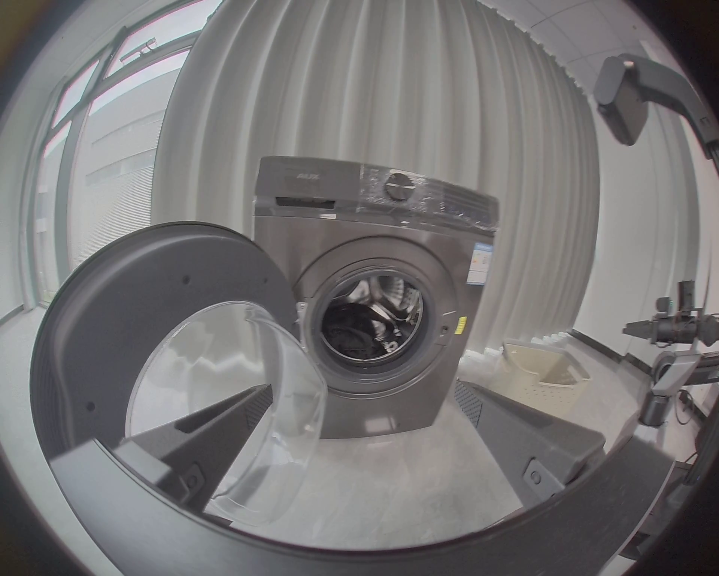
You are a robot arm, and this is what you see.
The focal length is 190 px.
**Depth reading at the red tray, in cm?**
I can't find the red tray in this picture.

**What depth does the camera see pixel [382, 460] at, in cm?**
52.2 centimetres.

